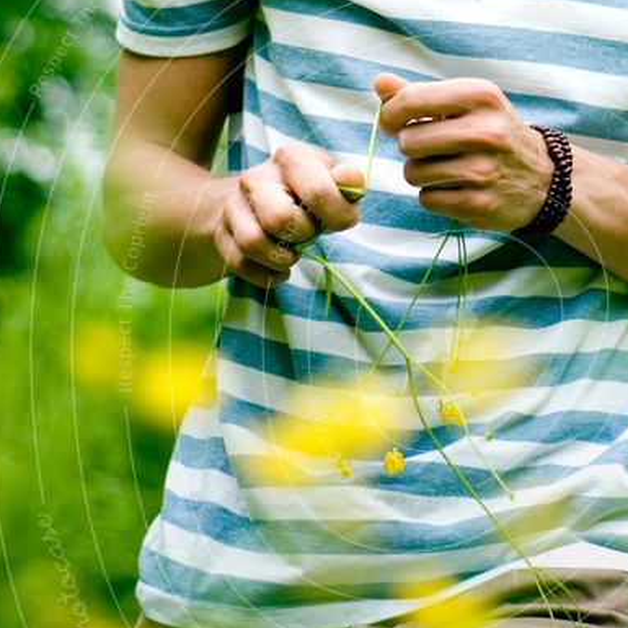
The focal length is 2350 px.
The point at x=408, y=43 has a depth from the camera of 1.48 m.
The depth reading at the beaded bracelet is 1.46 m.
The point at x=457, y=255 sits 1.48 m from the camera.
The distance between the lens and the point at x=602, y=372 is 1.50 m.
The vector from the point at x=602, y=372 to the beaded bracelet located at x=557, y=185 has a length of 0.13 m.
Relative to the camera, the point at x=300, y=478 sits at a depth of 1.50 m.
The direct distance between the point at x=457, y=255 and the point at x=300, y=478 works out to 0.17 m.
